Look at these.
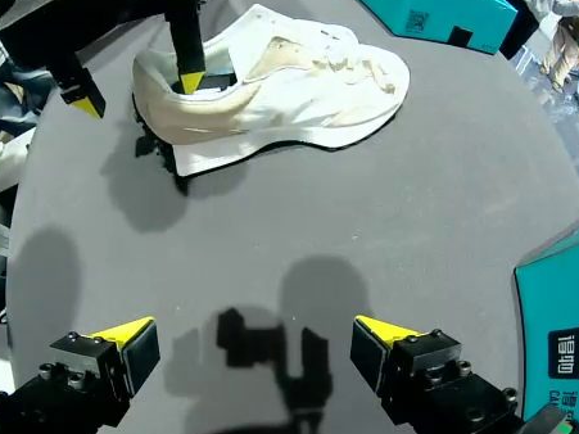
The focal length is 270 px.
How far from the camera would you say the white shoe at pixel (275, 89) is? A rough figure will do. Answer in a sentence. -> The distance from the camera to the white shoe at pixel (275, 89) is 20 centimetres.
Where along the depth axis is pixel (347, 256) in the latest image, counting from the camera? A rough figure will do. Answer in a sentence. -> Pixel (347, 256) in the latest image has a depth from the camera of 23 centimetres.
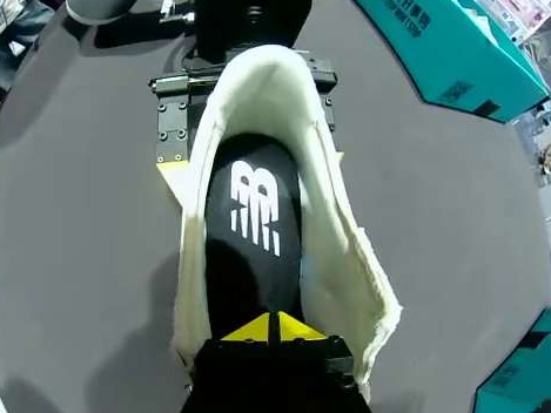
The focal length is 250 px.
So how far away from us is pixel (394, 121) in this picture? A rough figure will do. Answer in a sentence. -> As far as I can tell, pixel (394, 121) is 25 centimetres from the camera.
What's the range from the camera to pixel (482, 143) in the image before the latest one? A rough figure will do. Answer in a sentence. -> The camera's distance to pixel (482, 143) in the image before the latest one comes out to 29 centimetres.
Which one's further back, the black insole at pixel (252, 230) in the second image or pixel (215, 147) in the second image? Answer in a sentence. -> Between pixel (215, 147) in the second image and the black insole at pixel (252, 230) in the second image, the one that lies farther from the camera is the black insole at pixel (252, 230) in the second image.
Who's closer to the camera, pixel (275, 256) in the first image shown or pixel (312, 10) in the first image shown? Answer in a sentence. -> Of pixel (275, 256) in the first image shown and pixel (312, 10) in the first image shown, the shallower in depth is pixel (275, 256) in the first image shown.
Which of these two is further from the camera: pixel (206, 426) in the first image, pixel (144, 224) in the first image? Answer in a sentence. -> Of pixel (206, 426) in the first image and pixel (144, 224) in the first image, the more distant from the viewpoint is pixel (144, 224) in the first image.
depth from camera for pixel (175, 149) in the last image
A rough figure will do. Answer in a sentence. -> Seen from the camera, pixel (175, 149) in the last image lies at a depth of 14 centimetres.
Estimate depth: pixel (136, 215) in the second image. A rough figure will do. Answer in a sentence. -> The range from the camera to pixel (136, 215) in the second image is 18 centimetres.
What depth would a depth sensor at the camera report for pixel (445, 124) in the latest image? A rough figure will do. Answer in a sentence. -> Seen from the camera, pixel (445, 124) in the latest image lies at a depth of 27 centimetres.
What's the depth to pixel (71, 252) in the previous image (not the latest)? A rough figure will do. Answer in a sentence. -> Pixel (71, 252) in the previous image (not the latest) sits 22 centimetres from the camera.
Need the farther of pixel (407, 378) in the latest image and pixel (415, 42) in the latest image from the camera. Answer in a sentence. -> Between pixel (407, 378) in the latest image and pixel (415, 42) in the latest image, the greater distance from the camera belongs to pixel (415, 42) in the latest image.
